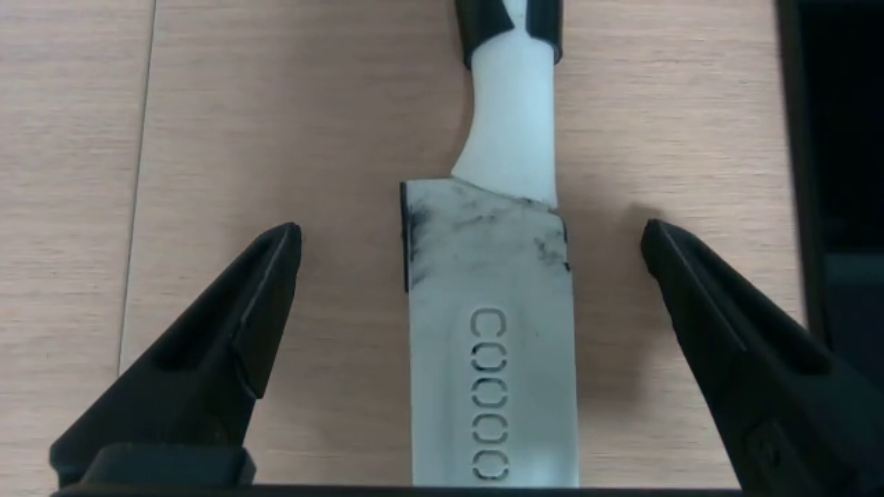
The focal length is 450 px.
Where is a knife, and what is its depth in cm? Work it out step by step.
Pixel: (489, 289)
Opposite edges: (404, 247), (565, 241)
Span in pixels = √((565 - 404)² + (247 - 241)²) = 161 px
True span ≈ 4.4 cm
Depth = focal length × true span / span in pixels = 450 × 4.4 / 161 = 12.3 cm
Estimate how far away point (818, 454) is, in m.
0.066
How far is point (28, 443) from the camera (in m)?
0.134
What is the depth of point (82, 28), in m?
0.158
